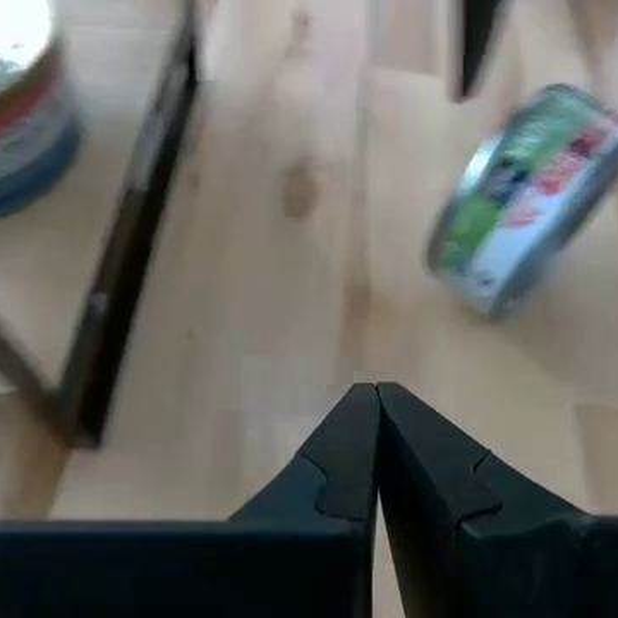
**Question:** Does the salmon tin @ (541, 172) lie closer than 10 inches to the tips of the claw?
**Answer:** yep

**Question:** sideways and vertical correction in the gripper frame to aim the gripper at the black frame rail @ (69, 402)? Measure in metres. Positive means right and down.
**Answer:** [-0.090, 0.028]

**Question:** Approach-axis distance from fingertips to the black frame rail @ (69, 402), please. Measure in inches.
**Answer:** 2.1

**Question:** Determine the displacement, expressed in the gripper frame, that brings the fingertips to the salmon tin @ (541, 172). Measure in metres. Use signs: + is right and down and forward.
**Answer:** [0.058, -0.037, 0.087]

